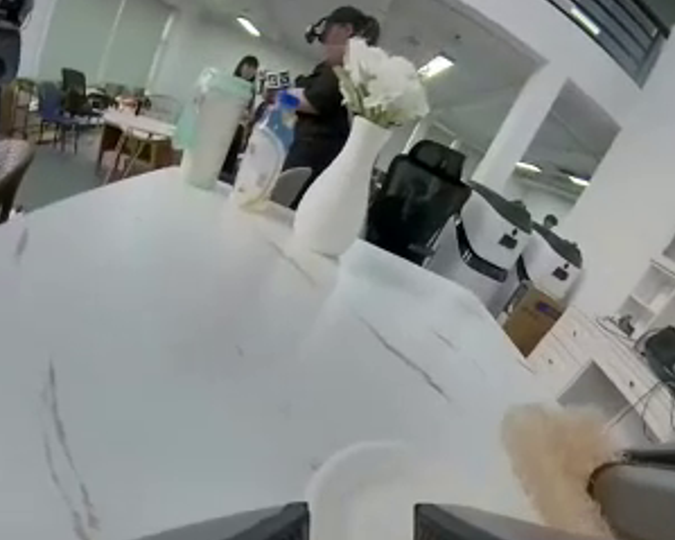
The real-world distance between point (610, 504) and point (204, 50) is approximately 22 ft.
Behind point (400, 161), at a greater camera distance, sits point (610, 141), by 3 ft.
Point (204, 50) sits 17 ft from the camera.
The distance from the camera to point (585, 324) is 6 ft.
